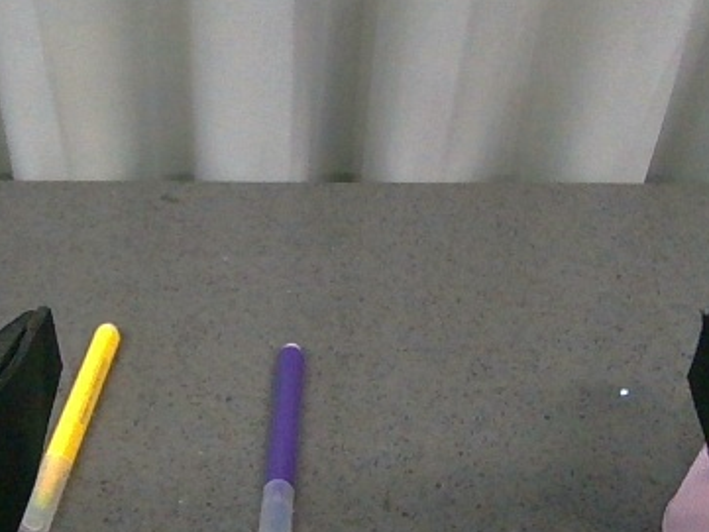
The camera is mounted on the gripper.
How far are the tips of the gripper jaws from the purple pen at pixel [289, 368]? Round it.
Around 36 centimetres.

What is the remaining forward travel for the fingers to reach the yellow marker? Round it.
Around 20 centimetres.

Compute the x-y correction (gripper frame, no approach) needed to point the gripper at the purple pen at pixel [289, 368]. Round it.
Left: 1 centimetre; down: 25 centimetres.

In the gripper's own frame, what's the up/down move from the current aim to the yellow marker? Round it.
Down: 25 centimetres.

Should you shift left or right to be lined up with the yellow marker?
Left.

